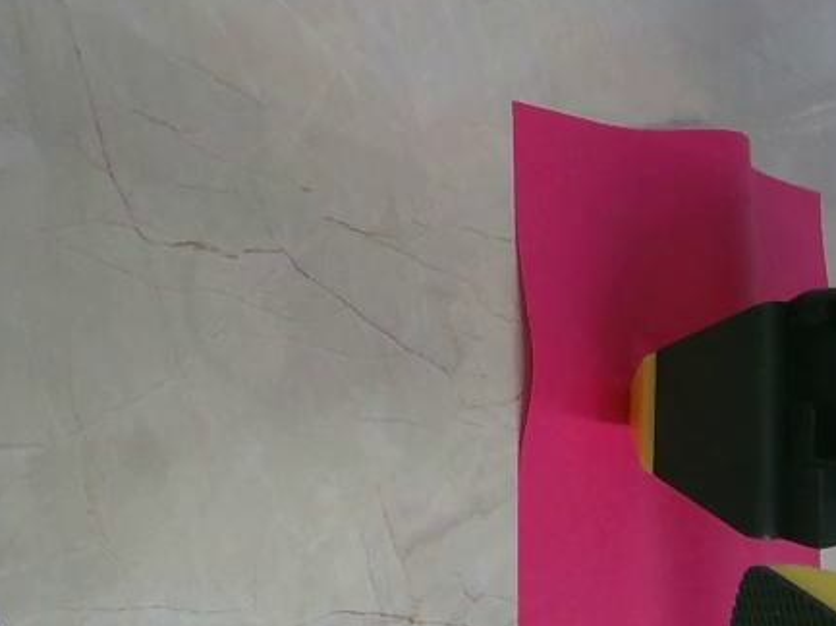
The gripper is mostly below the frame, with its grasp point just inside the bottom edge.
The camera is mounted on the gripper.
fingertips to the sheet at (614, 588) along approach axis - 113 mm
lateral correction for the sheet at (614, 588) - Right
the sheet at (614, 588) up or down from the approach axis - Down
